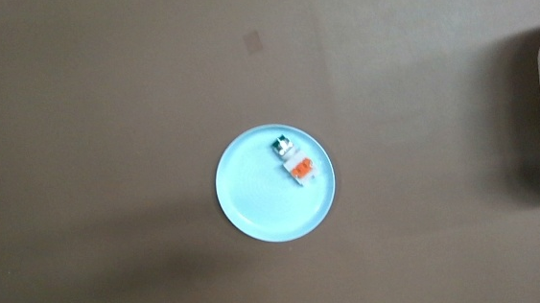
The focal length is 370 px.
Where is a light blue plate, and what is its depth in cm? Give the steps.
Pixel: (265, 203)
Endpoints: (216, 183), (334, 183)
Apparent size = 334 - 216 = 118 px
Actual size ≈ 18.3 cm
Depth = focal length × actual size / apparent size = 370 × 18.3 / 118 = 57.4 cm
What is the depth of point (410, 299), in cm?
60.4
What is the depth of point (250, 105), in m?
0.565
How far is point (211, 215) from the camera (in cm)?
60.7
